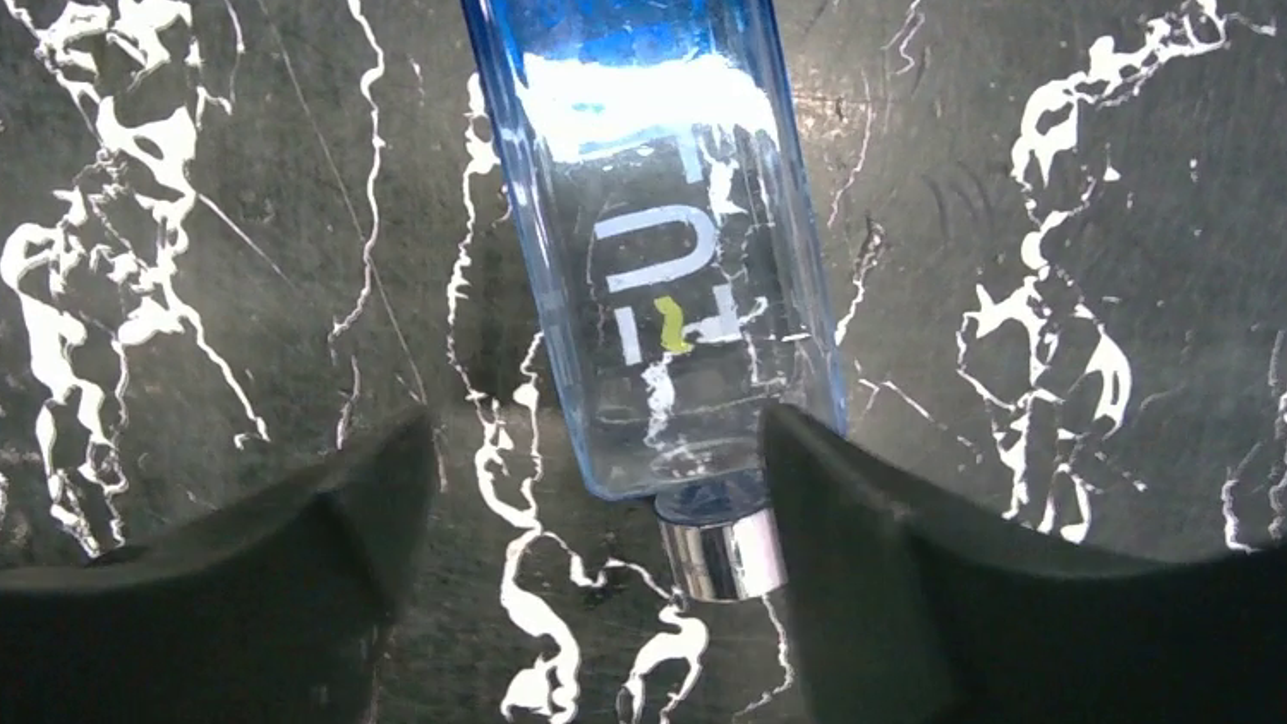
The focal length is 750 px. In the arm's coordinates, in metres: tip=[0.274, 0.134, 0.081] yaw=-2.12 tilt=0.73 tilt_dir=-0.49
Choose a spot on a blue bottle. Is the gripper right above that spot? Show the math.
Blue bottle: at (651, 247)
Where the gripper would land: (609, 355)
Gap right in the image ≈ 0.012 m
Gap up in the image ≈ 0.031 m
Image right, in the arm's axes = (cos(yaw), sin(yaw)) = (cos(-2.12), sin(-2.12)) = (-0.522, -0.853)
Image up, in the arm's axes = (-sin(yaw), cos(yaw)) = (0.853, -0.522)
Move = gap right × image right + gap up × image up = 0.012 × (-0.522, -0.853) + 0.031 × (0.853, -0.522) = (0.020, -0.026) m
Goal = tip + move = (0.274, 0.134) + (0.020, -0.026) = (0.294, 0.108) m
Distance to move = √(0.020² + (-0.026)²) = 0.033 m
Lined up (within 0.02 m)? 0.033 ≥ 0.02, so no
